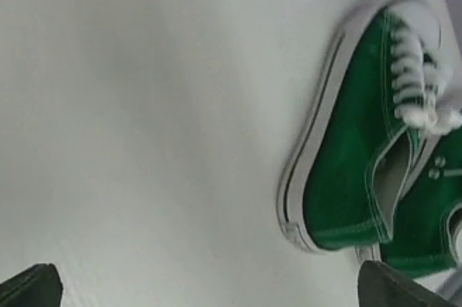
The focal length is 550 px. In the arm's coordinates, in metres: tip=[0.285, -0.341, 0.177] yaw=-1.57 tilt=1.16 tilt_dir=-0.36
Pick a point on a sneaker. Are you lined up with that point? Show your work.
Sneaker: at (375, 113)
Spot straight below the gripper: (7, 284)
Error right in the image ≈ 0.239 m
Error up in the image ≈ 0.125 m
Image right, in the arm's axes = (cos(yaw), sin(yaw)) = (cos(-1.57), sin(-1.57)) = (0.001, -1.000)
Image up, in the arm's axes = (-sin(yaw), cos(yaw)) = (1.000, 0.001)
Move = error right · image right + error up · image up = 0.239 · (0.001, -1.000) + 0.125 · (1.000, 0.001) = (0.125, -0.239) m
New position = tip + move = (0.285, -0.341) + (0.125, -0.239) = (0.410, -0.580) m
Length of the move = √(0.125² + (-0.239)²) = 0.270 m
Lined up (within 0.02 m)? 0.270 ≥ 0.02, so no
